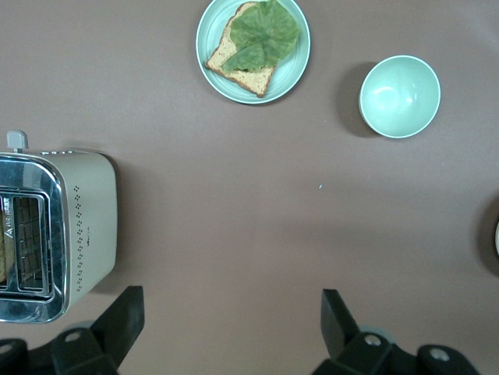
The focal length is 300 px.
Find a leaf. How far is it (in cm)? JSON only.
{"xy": [266, 31], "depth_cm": 51.3}
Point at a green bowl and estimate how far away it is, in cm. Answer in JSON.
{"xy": [399, 98], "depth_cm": 54.0}
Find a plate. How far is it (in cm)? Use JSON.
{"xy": [219, 12], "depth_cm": 52.7}
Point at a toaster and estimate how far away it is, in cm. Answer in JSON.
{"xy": [58, 194], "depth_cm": 41.5}
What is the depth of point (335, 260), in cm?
60.2
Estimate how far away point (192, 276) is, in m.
0.613
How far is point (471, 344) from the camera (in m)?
0.625
